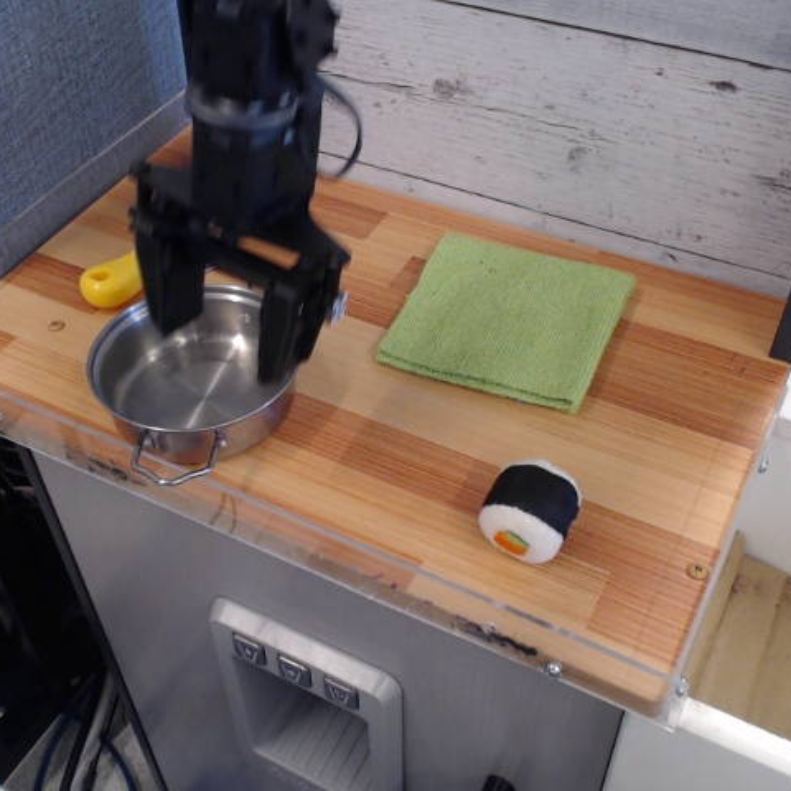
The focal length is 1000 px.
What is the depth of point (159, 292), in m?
0.413
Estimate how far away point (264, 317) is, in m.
0.387
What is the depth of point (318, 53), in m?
0.358
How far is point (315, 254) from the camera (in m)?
0.369
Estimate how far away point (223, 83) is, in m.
0.347
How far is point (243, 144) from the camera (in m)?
0.355
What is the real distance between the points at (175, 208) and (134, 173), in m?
0.021
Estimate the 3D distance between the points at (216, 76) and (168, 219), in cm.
7.5
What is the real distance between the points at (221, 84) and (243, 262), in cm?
7.2
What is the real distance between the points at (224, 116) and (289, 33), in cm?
3.5
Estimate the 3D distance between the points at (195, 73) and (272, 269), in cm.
7.9
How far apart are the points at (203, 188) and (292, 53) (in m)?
0.064
